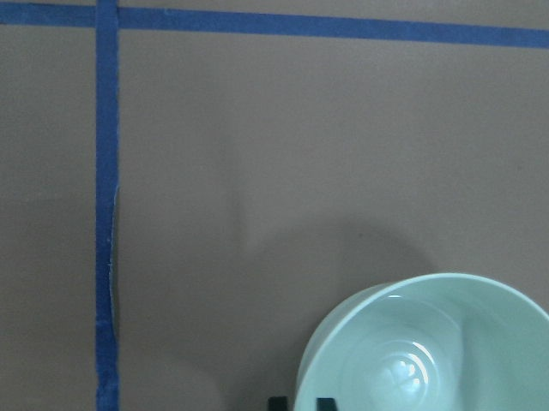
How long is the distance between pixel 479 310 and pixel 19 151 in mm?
216

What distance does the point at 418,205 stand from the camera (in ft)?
0.642

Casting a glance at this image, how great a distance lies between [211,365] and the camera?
0.598 feet

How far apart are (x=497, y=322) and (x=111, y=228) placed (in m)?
0.178

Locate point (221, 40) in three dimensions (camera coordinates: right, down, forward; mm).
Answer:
(-25, -77, 184)

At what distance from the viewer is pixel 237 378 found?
184 mm

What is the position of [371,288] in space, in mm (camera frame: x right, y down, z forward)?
(46, 39, 191)

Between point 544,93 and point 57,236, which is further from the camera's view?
point 544,93

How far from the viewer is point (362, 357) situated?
18.7 cm

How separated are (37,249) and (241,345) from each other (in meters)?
0.100

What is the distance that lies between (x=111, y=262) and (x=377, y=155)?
0.436 ft

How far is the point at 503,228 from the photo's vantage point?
202 mm

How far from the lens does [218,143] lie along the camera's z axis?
184mm

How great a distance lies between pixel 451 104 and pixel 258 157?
0.100 m

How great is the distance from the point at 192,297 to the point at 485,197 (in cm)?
15.1

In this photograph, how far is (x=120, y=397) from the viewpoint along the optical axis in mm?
177

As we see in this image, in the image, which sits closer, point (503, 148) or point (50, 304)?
point (50, 304)

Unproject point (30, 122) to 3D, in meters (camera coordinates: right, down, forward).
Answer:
(-0.107, -0.037, 0.174)

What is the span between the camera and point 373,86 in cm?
19.3

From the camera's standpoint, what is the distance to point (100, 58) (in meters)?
0.178

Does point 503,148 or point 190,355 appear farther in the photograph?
point 503,148
